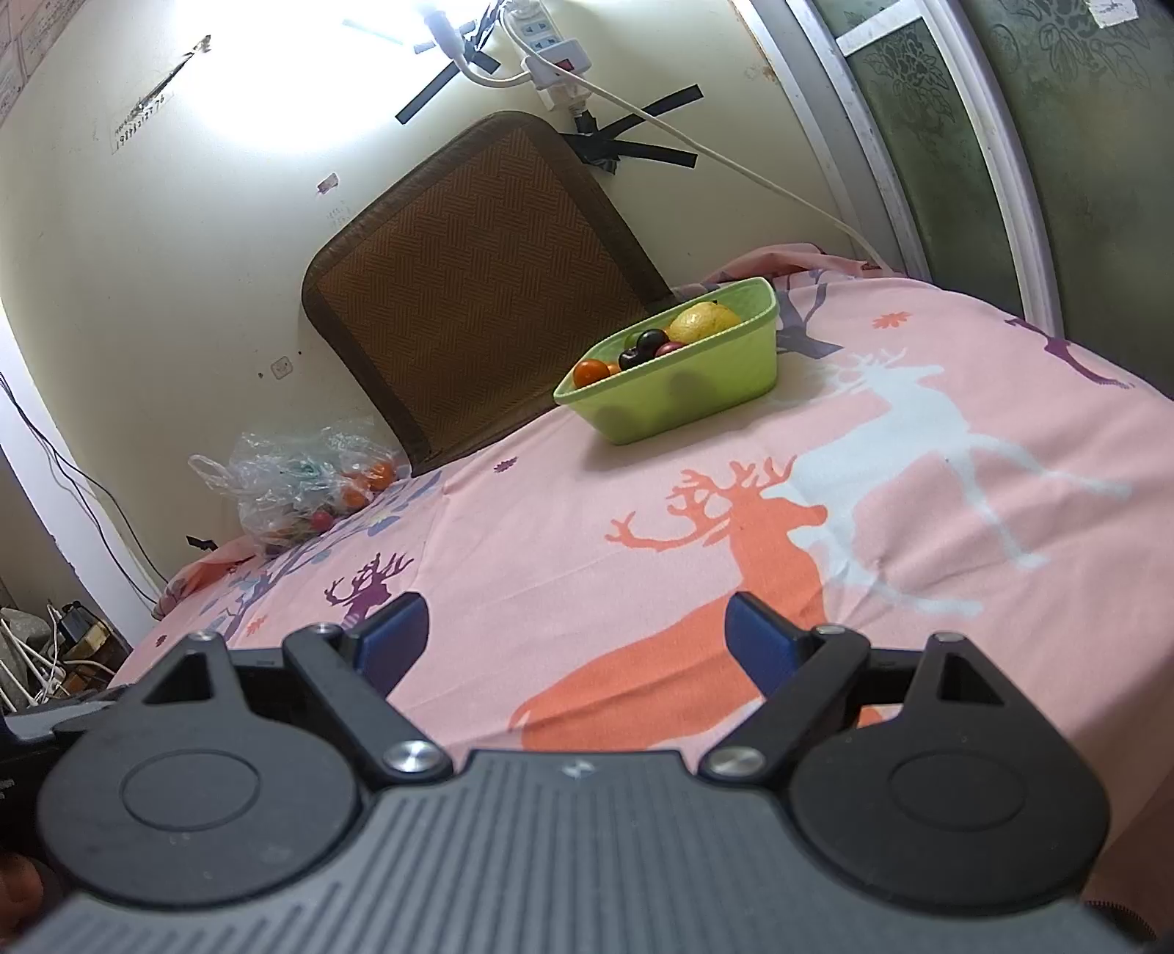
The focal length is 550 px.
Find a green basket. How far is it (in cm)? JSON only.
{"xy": [683, 401], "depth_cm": 35.9}
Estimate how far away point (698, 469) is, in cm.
31.0
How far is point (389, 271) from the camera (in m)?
0.61
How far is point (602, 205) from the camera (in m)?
0.57
